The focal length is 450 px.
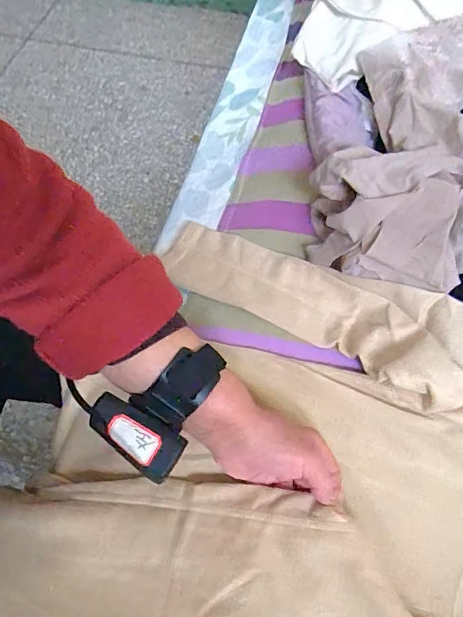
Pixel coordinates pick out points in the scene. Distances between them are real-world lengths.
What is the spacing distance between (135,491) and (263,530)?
0.372 ft

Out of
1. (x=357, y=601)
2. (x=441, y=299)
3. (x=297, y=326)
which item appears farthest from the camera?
(x=297, y=326)

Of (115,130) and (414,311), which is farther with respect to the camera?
(115,130)

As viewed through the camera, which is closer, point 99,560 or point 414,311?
point 99,560

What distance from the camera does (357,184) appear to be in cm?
40.3

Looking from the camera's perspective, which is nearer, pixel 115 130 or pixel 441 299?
pixel 441 299

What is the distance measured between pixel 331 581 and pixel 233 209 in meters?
0.41

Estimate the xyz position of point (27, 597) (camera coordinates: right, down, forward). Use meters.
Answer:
(-0.163, 0.236, 0.372)

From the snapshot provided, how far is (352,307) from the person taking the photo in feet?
1.48

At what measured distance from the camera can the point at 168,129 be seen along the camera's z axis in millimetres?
1430

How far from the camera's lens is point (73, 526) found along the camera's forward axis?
385 millimetres

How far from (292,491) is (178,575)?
109 millimetres

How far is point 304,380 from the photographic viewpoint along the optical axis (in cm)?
41.9

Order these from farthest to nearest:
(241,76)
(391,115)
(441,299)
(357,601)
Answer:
(241,76) → (391,115) → (441,299) → (357,601)

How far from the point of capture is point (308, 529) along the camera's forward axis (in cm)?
33.6

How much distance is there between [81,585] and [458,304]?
1.314ft

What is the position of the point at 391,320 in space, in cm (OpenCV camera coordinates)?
(15.7, 1.2, 42.1)

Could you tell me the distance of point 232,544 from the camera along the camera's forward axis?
1.123 feet

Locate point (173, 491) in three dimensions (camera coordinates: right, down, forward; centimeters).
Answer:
(-4.6, 15.4, 37.2)

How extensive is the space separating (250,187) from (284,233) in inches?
3.75

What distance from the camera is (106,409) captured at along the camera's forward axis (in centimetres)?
32.0

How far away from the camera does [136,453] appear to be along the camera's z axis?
306 mm

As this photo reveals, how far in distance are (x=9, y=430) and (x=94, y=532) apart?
0.69 metres
